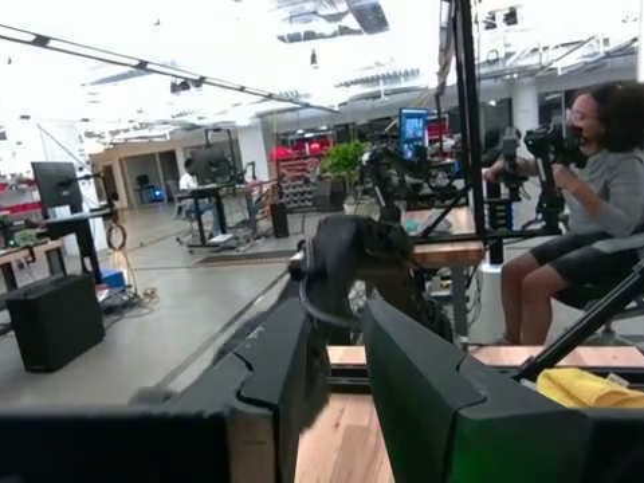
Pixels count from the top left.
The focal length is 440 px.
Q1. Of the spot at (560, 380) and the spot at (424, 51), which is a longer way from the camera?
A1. The spot at (424, 51)

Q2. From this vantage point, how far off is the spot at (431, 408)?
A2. ~0.07 m

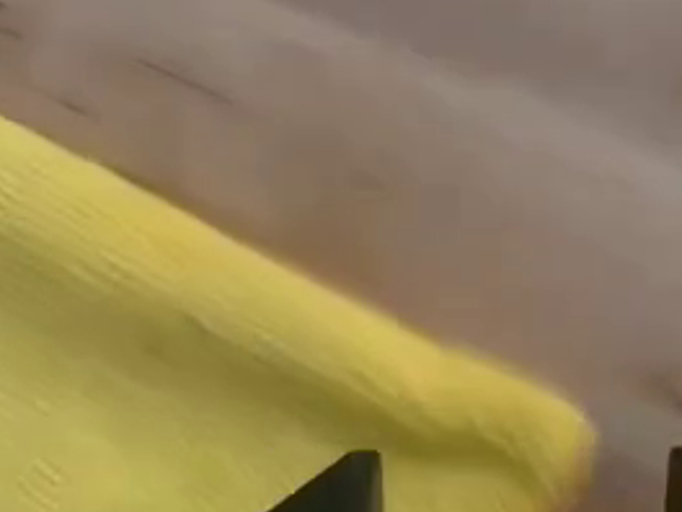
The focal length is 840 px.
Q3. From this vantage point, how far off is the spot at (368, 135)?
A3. ~0.17 m

